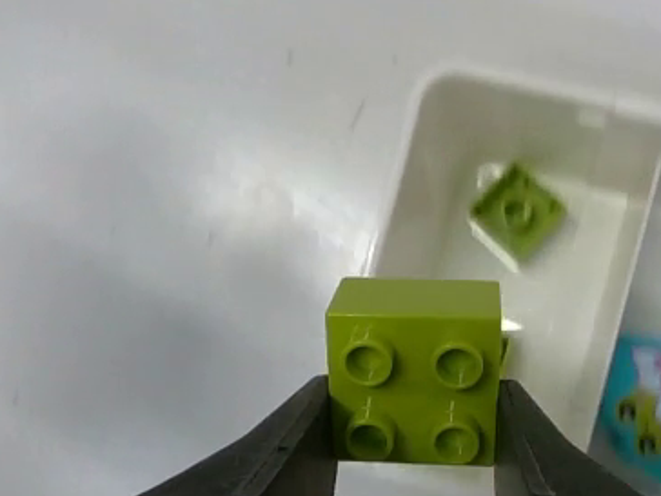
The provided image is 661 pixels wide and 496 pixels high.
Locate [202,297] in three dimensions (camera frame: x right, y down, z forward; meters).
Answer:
(-0.060, 0.024, 0.357)

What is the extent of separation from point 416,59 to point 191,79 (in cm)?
11.3

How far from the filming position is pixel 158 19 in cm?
38.3

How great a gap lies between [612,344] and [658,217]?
0.089 meters

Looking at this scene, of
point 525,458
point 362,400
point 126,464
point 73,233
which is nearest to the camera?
point 525,458

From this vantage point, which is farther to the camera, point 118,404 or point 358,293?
point 118,404

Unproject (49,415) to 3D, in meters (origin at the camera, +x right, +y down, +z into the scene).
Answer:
(-0.136, 0.083, 0.369)

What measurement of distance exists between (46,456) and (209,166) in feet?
0.537

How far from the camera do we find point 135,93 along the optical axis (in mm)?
381

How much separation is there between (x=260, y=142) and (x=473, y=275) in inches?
4.83

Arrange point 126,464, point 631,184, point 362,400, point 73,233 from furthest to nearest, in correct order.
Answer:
point 73,233, point 126,464, point 631,184, point 362,400

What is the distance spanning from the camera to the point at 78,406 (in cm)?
36.6

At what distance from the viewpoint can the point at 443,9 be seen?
1.137 feet

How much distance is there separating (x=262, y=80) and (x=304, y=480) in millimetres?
282

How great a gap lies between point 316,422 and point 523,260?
0.217 meters

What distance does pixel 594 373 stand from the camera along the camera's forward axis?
0.259 metres

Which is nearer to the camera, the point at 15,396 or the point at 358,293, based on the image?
the point at 358,293

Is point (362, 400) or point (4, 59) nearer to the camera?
point (362, 400)

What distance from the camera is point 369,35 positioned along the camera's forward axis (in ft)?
1.162

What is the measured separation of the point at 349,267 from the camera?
0.341 m

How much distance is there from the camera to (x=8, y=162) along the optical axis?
393 mm

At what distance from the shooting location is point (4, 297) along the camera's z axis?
1.259ft

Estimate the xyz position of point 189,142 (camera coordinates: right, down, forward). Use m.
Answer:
(-0.067, -0.051, 0.370)
